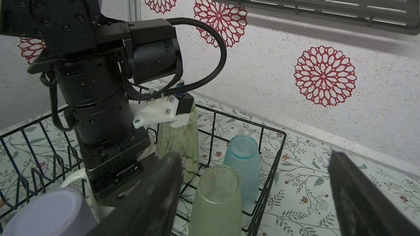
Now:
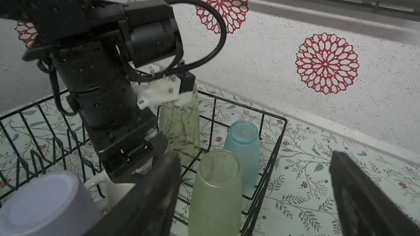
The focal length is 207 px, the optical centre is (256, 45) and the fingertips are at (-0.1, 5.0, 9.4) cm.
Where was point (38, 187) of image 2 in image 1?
[41, 205]
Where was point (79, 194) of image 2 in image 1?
[82, 211]
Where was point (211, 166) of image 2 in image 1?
[211, 182]
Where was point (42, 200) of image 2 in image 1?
[45, 219]
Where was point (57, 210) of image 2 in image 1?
[61, 226]
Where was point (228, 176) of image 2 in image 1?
[228, 192]
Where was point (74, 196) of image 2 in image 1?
[77, 213]
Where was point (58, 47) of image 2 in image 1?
[63, 61]
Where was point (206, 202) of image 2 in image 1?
[206, 219]
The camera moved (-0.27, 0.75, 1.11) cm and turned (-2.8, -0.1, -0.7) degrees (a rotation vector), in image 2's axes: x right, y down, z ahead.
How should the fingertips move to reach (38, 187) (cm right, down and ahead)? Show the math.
In image 1: (41, 205)
Lens distortion: small
Corrected for the turn = (41, 205) rotated by (2.8, 0.1, 0.7) degrees = (47, 187)
Disparity in x = 47 - 38 = 9 px, too small to triangulate
Depth ~ 21.3 cm
Right of the camera ~ -22.5 cm
Down from the camera ~ 13.8 cm
Offset = (right, down, depth) - fingertips = (-22.5, 13.8, 21.3) - (-0.1, 5.0, 9.4) = (-22.4, 8.8, 11.9) cm
Would closing now pinch that exact spot? no
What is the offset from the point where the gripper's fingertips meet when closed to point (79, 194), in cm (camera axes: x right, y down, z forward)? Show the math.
In image 1: (82, 211)
Lens distortion: small
Corrected for the turn = (82, 211) rotated by (2.8, 0.1, 0.7) degrees = (87, 193)
Disparity in x = 87 - 79 = 8 px, too small to triangulate
Depth ~ 21.8 cm
Right of the camera ~ -18.7 cm
Down from the camera ~ 14.8 cm
Offset = (right, down, depth) - fingertips = (-18.7, 14.8, 21.8) - (-0.1, 5.0, 9.4) = (-18.6, 9.8, 12.4) cm
Would closing now pinch that exact spot? no
